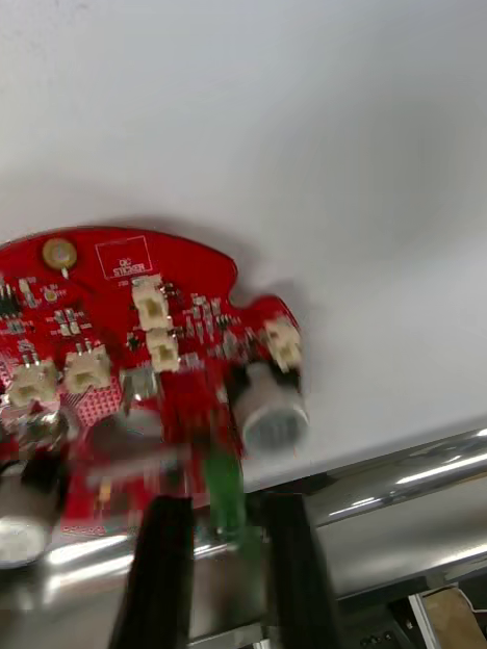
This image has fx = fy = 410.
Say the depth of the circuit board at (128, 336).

Approx. 8.8 centimeters

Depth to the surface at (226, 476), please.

Approx. 11.2 centimeters

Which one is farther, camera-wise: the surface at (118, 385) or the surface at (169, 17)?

The surface at (118, 385)

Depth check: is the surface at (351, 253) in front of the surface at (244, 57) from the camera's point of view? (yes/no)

No

